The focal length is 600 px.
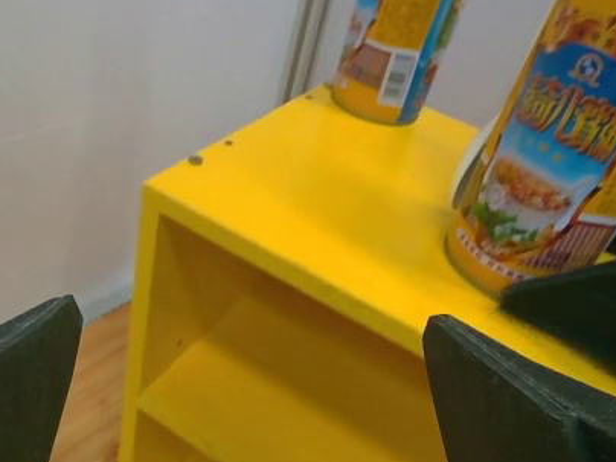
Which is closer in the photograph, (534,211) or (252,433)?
(534,211)

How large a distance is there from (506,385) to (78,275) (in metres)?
0.62

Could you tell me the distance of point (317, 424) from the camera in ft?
1.28

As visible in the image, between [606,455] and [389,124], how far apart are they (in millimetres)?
350

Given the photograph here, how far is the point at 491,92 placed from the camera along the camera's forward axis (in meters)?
0.67

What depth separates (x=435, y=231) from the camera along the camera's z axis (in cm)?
31.7

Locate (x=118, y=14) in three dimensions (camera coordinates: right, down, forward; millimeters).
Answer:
(-170, -194, 524)

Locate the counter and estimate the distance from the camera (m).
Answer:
(275,394), 0.402 m

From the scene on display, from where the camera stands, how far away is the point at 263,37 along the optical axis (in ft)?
2.34

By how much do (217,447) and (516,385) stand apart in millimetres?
293

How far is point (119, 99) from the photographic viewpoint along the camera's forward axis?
57.6 cm

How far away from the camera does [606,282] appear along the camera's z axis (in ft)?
0.80

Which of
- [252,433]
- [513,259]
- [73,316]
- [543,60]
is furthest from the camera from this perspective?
[252,433]

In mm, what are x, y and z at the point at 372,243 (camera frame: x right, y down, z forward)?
(31, 6, 294)

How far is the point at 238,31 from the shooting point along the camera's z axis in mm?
669

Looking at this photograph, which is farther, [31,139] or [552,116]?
[31,139]

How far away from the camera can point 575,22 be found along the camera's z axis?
22.5 cm

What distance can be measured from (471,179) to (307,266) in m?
0.09
